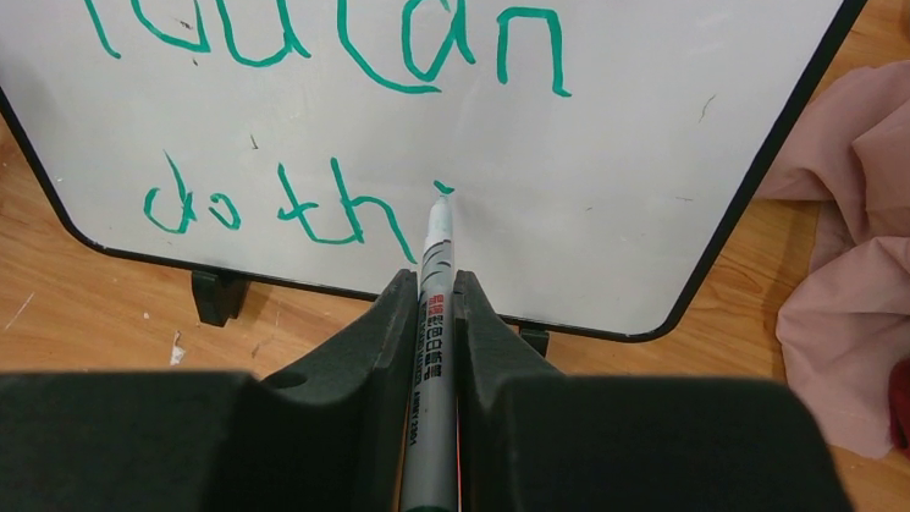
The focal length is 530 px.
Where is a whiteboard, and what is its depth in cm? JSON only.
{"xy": [560, 69], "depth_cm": 16.9}
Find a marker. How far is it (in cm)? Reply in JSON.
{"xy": [433, 468], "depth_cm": 8.3}
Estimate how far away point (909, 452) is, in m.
0.236
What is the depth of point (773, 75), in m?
0.160
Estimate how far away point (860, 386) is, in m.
0.249
